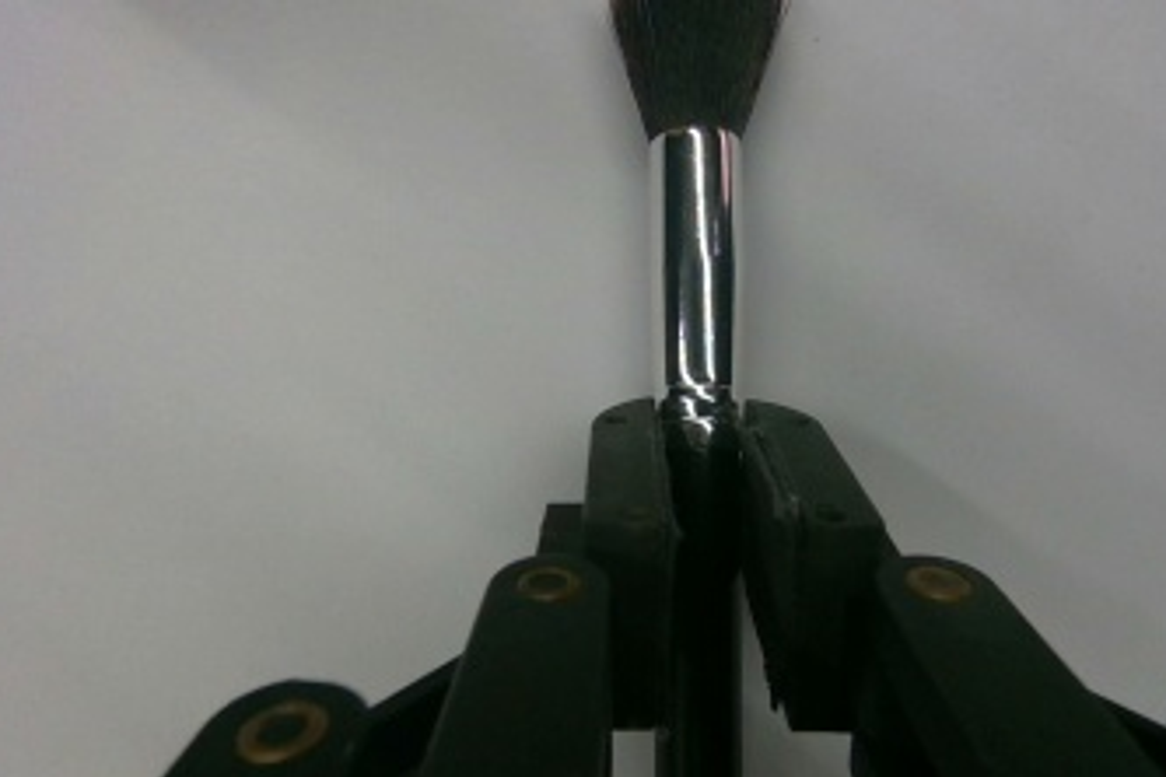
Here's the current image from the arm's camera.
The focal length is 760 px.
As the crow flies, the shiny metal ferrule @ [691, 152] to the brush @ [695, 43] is 1.2 centimetres.
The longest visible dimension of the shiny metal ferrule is 3.3 centimetres.
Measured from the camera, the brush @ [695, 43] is 8.8 centimetres away.
